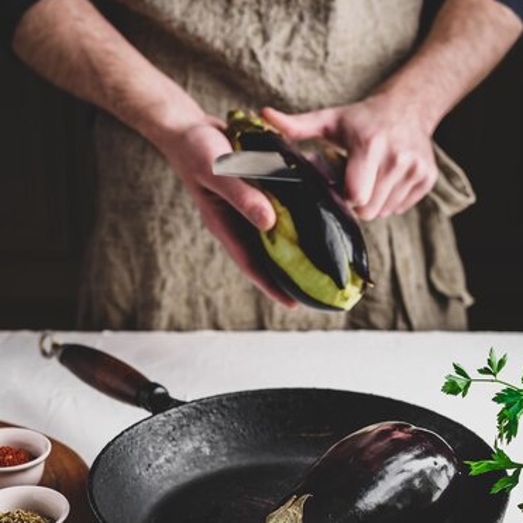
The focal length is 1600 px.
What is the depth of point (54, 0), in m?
1.557
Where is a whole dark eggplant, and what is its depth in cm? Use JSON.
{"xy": [360, 503], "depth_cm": 99.0}
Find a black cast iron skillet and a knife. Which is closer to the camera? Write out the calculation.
Black cast iron skillet: at (233, 487), depth ≈ 113.7 cm
Knife: at (279, 167), depth ≈ 130.7 cm
Comparison: 113.7 < 130.7
Closer to the camera: black cast iron skillet
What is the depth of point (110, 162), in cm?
164.4
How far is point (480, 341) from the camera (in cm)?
149.1
